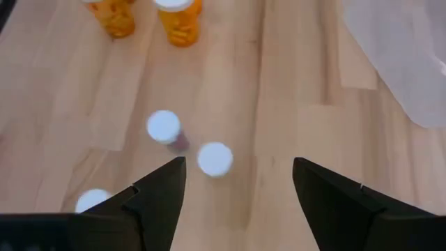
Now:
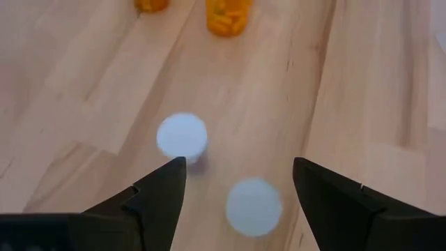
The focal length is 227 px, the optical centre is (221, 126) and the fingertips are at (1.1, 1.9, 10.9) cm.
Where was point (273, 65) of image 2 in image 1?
[224, 62]
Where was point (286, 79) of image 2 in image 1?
[235, 70]
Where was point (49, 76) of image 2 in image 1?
[54, 102]
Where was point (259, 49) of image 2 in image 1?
[211, 51]
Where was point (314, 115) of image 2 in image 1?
[259, 93]
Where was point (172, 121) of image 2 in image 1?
[156, 117]
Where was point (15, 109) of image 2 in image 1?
[35, 132]
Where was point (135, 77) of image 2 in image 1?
[121, 91]
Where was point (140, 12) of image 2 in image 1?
[114, 39]
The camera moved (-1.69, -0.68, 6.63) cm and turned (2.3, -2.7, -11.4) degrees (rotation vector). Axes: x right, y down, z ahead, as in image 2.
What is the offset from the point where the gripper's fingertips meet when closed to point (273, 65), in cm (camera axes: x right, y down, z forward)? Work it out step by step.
In image 1: (224, 62)
Lens distortion: small
Corrected for the turn = (224, 62) rotated by (-2.3, 2.7, 11.4) degrees = (246, 74)
Parallax in x = 246 - 273 = -27 px
Pixels from centre = 246 - 221 = 25 px
Depth = (focal length · move right - pixels from centre · move ahead) / parallax = (227 · (-1.69) - 25 · 6.63) / (-27) = (-383.63 - 165.75) / (-27) = -549.38 / (-27) = 20.3 cm
Right of the camera = (x - centre x) · depth / focal length = (273 - 221) · 20.3 / 227 = 4.7 cm
Down from the camera = (y - centre y) · depth / focal length = (65 - 126) · 20.3 / 227 = -5.5 cm
Offset = (right, down, depth) - fingertips = (4.7, -5.5, 20.3) - (1.1, 1.9, 10.9) = (3.6, -7.4, 9.4) cm
Between the fingers? no
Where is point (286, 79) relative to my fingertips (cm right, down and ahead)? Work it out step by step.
In image 1: (235, 70)
Lens distortion: small
Corrected for the turn = (235, 70) rotated by (-2.3, 2.7, 11.4) degrees = (255, 84)
Parallax in x = 255 - 286 = -31 px
Pixels from centre = 255 - 221 = 34 px
Depth = (focal length · move right - pixels from centre · move ahead) / parallax = (227 · (-1.69) - 34 · 6.63) / (-31) = (-383.63 - 225.42) / (-31) = -609.05 / (-31) = 19.6 cm
Right of the camera = (x - centre x) · depth / focal length = (286 - 221) · 19.6 / 227 = 5.6 cm
Down from the camera = (y - centre y) · depth / focal length = (79 - 126) · 19.6 / 227 = -4.1 cm
Offset = (right, down, depth) - fingertips = (5.6, -4.1, 19.6) - (1.1, 1.9, 10.9) = (4.5, -6.0, 8.7) cm
Between the fingers? no
